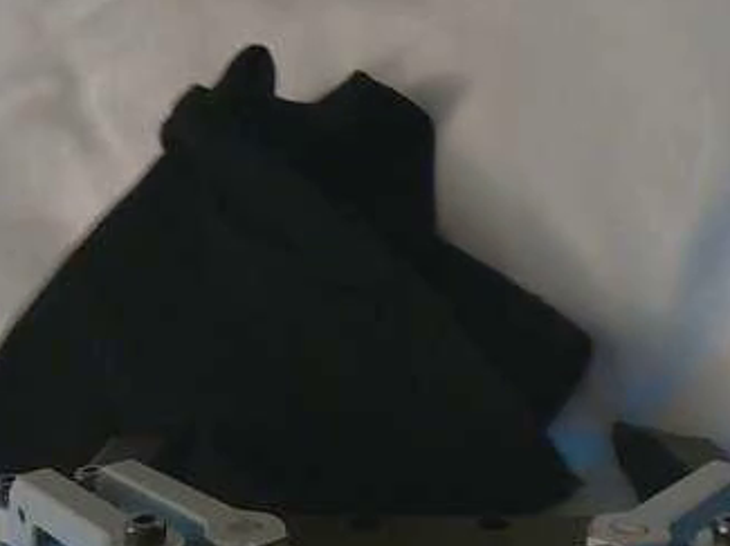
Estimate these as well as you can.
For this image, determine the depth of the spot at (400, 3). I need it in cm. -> The camera is 29.7 cm from the spot at (400, 3).
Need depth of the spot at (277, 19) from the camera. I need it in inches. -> It's roughly 13.3 in from the lens.
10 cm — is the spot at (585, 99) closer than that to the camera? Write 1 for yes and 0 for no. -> 0
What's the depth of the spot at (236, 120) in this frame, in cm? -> Depth: 27.2 cm.
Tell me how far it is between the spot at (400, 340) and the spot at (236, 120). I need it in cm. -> Approximately 9.5 cm.
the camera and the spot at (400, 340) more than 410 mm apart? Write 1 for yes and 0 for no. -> 0
